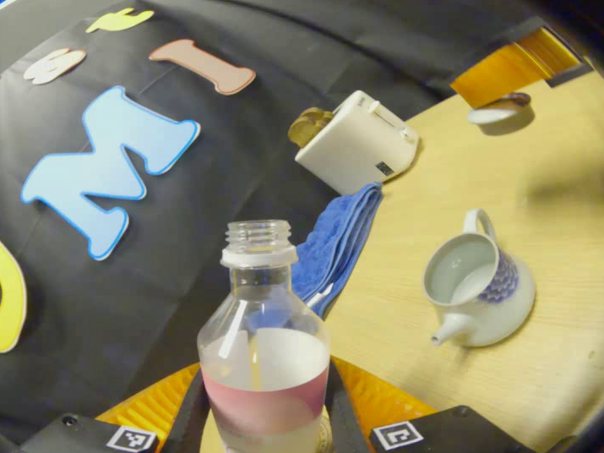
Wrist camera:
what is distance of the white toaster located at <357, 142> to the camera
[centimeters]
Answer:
Looks like 48.6 cm.
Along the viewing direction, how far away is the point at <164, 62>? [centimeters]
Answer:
About 56.8 cm.
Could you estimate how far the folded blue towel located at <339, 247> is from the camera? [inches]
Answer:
That's 18.7 in.
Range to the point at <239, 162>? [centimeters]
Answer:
Close to 59.3 cm.
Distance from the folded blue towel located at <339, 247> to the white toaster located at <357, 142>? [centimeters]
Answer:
About 22.6 cm apart.
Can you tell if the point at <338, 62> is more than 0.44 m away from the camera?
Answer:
Yes.
